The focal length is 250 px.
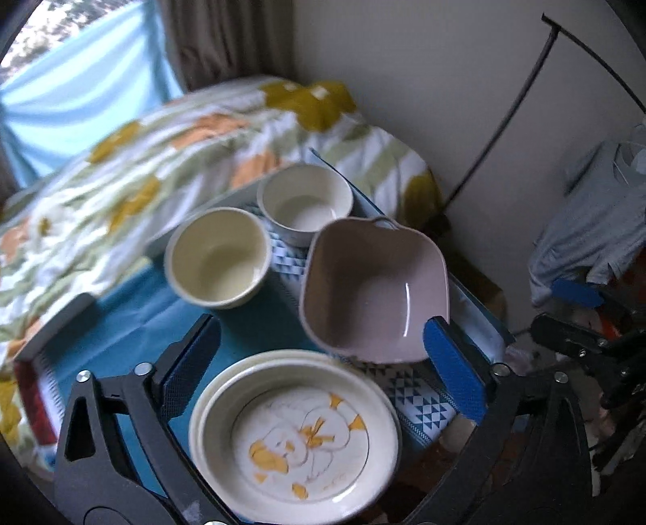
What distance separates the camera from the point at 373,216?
0.966 feet

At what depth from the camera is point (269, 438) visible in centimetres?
18.2

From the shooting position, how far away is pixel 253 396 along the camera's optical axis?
201 mm

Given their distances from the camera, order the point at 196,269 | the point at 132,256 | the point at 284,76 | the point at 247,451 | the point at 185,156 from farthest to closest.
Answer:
1. the point at 284,76
2. the point at 185,156
3. the point at 132,256
4. the point at 196,269
5. the point at 247,451

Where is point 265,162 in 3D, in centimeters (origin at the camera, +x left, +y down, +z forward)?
(16.2, -24.1, 65.0)

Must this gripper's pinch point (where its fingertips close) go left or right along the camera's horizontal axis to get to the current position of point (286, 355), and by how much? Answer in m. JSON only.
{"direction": "left", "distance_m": 0.033}

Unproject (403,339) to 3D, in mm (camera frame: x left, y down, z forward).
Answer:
(-92, 104, 260)

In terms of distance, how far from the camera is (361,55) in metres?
0.793

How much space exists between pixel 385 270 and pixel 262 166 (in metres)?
0.491

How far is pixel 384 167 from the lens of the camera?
70.1 cm

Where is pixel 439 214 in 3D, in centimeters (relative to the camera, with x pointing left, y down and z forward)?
(-39.9, -11.9, 78.5)

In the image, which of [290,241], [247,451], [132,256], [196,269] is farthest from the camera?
[132,256]

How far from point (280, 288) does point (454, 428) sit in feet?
0.916

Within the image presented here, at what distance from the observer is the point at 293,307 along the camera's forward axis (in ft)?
0.924

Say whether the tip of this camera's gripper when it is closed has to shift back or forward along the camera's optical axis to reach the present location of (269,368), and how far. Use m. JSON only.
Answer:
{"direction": "forward", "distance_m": 0.069}

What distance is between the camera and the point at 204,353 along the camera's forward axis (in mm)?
89

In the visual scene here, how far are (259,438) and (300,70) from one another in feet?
4.831

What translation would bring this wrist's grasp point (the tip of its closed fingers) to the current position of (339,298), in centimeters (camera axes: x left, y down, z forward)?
(-1.9, 2.2, 15.1)

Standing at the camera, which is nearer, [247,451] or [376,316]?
[247,451]

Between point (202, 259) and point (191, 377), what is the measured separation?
213 millimetres

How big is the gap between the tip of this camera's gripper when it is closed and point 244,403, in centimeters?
15.1

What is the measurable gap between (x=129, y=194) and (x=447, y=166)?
1078mm

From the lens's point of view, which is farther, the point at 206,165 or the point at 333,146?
the point at 333,146

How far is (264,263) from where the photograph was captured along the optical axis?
0.241 metres

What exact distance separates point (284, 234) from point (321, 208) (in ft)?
0.239

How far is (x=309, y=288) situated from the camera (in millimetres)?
236

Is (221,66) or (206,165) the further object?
(221,66)
